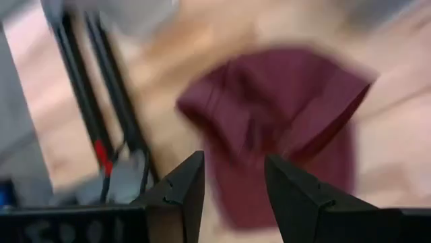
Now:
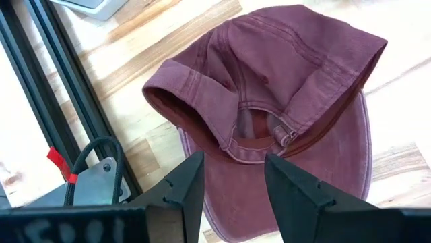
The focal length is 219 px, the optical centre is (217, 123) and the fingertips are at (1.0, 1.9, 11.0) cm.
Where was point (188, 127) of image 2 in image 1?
[207, 135]
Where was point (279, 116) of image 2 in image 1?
[283, 132]
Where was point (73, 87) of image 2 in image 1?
[114, 96]
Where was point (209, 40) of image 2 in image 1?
[229, 67]
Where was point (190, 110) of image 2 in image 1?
[210, 123]
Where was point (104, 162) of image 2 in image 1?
[133, 159]
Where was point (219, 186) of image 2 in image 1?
[229, 185]
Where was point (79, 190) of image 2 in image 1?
[113, 181]
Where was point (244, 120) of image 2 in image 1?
[253, 133]
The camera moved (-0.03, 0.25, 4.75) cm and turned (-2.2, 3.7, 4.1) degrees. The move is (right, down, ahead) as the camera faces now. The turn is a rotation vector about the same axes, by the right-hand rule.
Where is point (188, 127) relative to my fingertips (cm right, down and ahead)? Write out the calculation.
Same point in image 1: (207, 135)
Lens distortion: small
Corrected for the turn = (207, 135) rotated by (2.2, -3.7, -4.1) degrees = (193, 128)
Shift in x = 193 − 188 = 5 px, too small to triangulate
Depth by eye ≈ 17.8 cm
Right of the camera = (x − centre x) × depth / focal length = (188 − 217) × 17.8 / 219 = -2.4 cm
Down from the camera = (y − centre y) × depth / focal length = (127 − 123) × 17.8 / 219 = 0.3 cm
Offset = (right, down, depth) − fingertips = (-2.4, 0.3, 17.8) − (1.0, 1.9, 11.0) = (-3.4, -1.6, 6.8) cm
Between the fingers? no
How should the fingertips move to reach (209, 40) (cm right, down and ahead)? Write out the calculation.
Same point in image 1: (229, 67)
Lens distortion: small
Corrected for the turn = (229, 67) rotated by (2.2, -3.7, -4.1) degrees = (211, 58)
Shift in y = 58 − 40 = 18 px
Pixels from centre = 58 − 123 = -65 px
Depth = (focal length × move down − pixels from centre × move ahead) / shift = (219 × 0.25 − (-65) × 4.75) / 18 = (54.75 − (-308.75)) / 18 = 363.5 / 18 = 20.2 cm
Right of the camera = (x − centre x) × depth / focal length = (209 − 217) × 20.2 / 219 = -0.7 cm
Down from the camera = (y − centre y) × depth / focal length = (40 − 123) × 20.2 / 219 = -7.7 cm
Offset = (right, down, depth) − fingertips = (-0.7, -7.7, 20.2) − (1.0, 1.9, 11.0) = (-1.7, -9.6, 9.2) cm
Between the fingers? no
